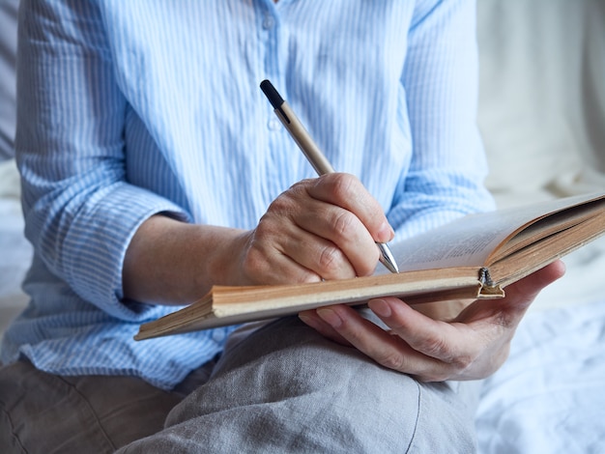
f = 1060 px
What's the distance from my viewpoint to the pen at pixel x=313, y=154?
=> 60.0cm
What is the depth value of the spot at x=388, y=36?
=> 74.6cm
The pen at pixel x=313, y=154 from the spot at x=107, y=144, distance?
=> 17.3cm
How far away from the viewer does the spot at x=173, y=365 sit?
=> 68.4cm
